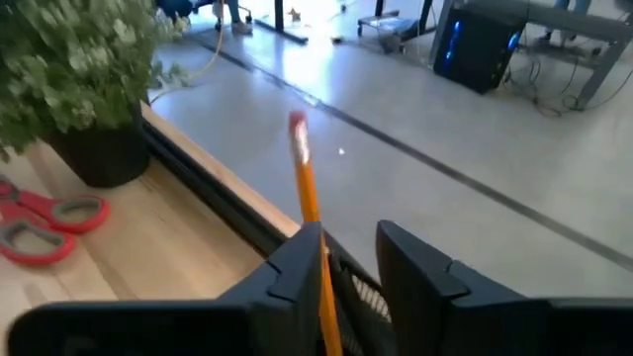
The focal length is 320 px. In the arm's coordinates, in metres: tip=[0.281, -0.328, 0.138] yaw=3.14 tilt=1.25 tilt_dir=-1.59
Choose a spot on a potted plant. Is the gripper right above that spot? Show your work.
Potted plant: at (69, 70)
Spot straight below the gripper: below the picture
Offset right in the picture ~ -0.167 m
Offset up in the picture ~ 0.122 m
Picture right, in the arm's axes = (cos(yaw), sin(yaw)) = (cos(3.14), sin(3.14)) = (-1.000, 0.002)
Picture up, in the arm's axes = (-sin(yaw), cos(yaw)) = (-0.002, -1.000)
Move = offset right * picture right + offset up * picture up = -0.167 * (-1.000, 0.002) + 0.122 * (-0.002, -1.000) = (0.167, -0.122) m
Goal = tip + move = (0.281, -0.328) + (0.167, -0.122) = (0.448, -0.450) m
Distance to move = sqrt(0.167**2 + (-0.122)**2) = 0.207 m
Lined up (within 0.02 m)? 0.207 >= 0.02, so no
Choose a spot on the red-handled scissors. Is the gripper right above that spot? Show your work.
Red-handled scissors: at (39, 223)
Spot straight below the gripper: below the picture
Offset right in the picture ~ -0.244 m
Offset up in the picture ~ 0.111 m
Picture right, in the arm's axes = (cos(yaw), sin(yaw)) = (cos(3.14), sin(3.14)) = (-1.000, 0.002)
Picture up, in the arm's axes = (-sin(yaw), cos(yaw)) = (-0.002, -1.000)
Move = offset right * picture right + offset up * picture up = -0.244 * (-1.000, 0.002) + 0.111 * (-0.002, -1.000) = (0.244, -0.111) m
Goal = tip + move = (0.281, -0.328) + (0.244, -0.111) = (0.525, -0.439) m
Distance to move = sqrt(0.244**2 + (-0.111)**2) = 0.268 m
Lined up (within 0.02 m)? 0.268 >= 0.02, so no
